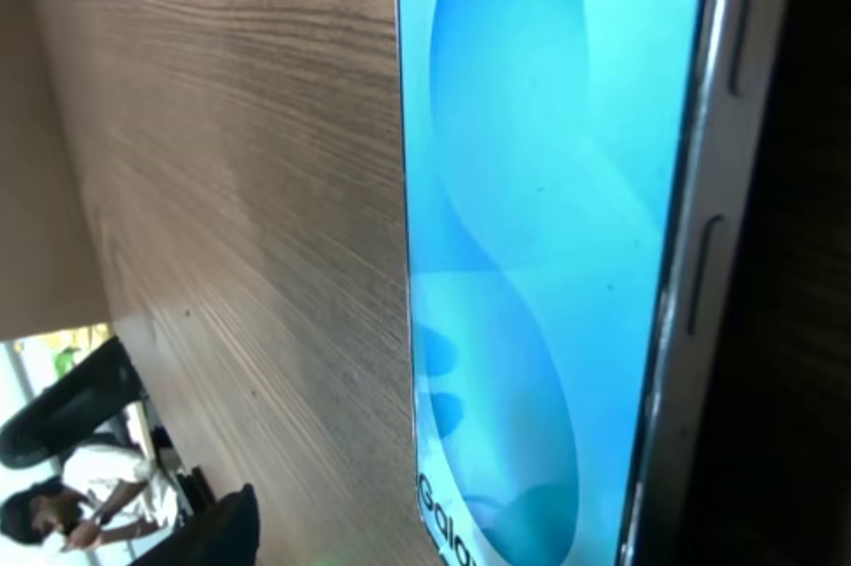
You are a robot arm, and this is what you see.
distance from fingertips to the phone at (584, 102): 7 cm
